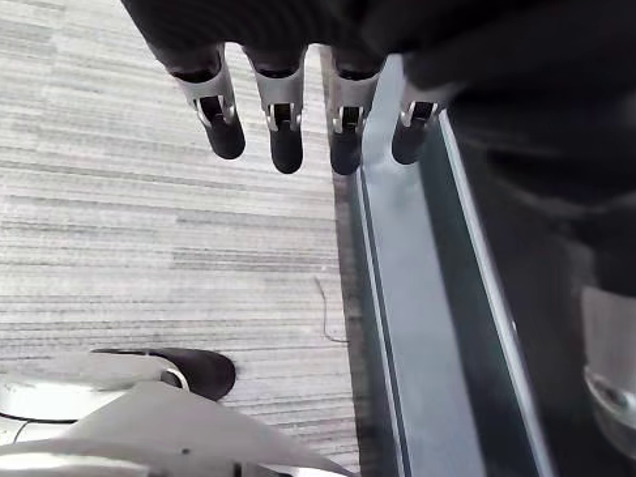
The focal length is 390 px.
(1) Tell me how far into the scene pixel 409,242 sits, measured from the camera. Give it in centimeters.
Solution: 52.2 centimeters
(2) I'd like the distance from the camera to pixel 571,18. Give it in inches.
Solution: 1.9 inches
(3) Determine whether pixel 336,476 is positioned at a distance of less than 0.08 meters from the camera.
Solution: No
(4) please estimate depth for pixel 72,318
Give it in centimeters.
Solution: 49.6 centimeters
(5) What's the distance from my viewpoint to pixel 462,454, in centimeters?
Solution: 41.8 centimeters
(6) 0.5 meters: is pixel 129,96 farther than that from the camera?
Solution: Yes
